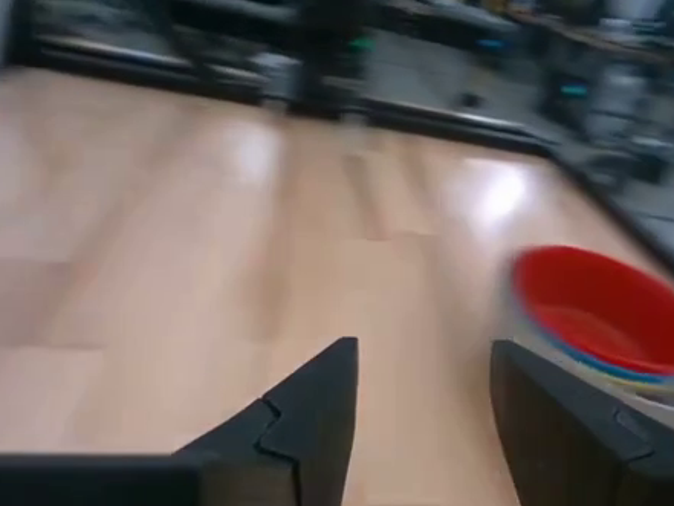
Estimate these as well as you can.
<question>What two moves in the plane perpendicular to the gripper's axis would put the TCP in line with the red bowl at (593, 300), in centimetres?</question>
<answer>Right 13.4 cm and down 8.5 cm</answer>
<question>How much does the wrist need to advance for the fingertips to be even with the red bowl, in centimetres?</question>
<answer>~22.3 cm</answer>
